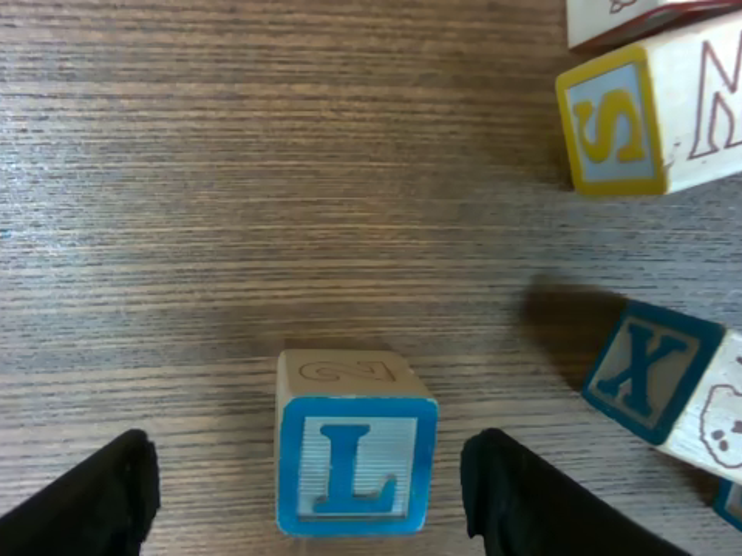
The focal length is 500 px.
[request] If a tape measure were stretched from the blue-faced wooden cube near (356, 406) to the pale wooden cube near (685, 107), which way would it unroll in the image, left or right?
(A) right (B) left
[reply] (A) right
[request] If the image is revealed gradually from the bottom up, which of the pale wooden cube near (685, 107) or the blue-faced wooden cube near (356, 406) appears last?
(A) the pale wooden cube (B) the blue-faced wooden cube
[reply] (A) the pale wooden cube
[request] If this photo were rotated a quarter turn clockwise, would the blue-faced wooden cube near (356, 406) end up above or below the pale wooden cube near (685, 107)?
(A) above (B) below
[reply] (A) above
